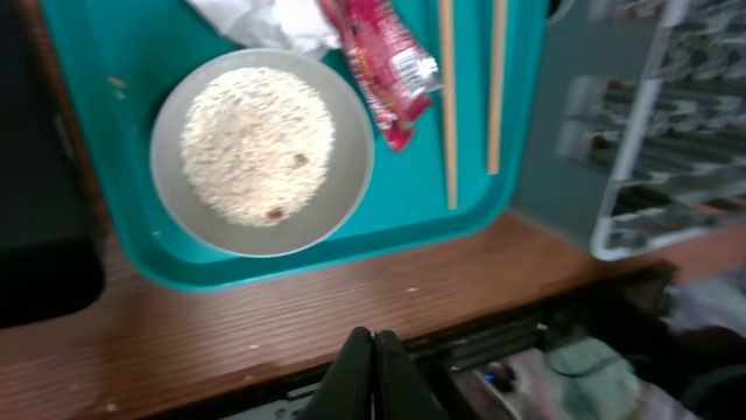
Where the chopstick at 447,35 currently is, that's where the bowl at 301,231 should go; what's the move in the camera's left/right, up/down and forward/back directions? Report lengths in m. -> right: 0.095; up: 0.128; back: 0.000
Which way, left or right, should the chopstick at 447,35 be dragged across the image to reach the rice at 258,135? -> left
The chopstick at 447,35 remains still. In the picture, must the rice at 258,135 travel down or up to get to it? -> up
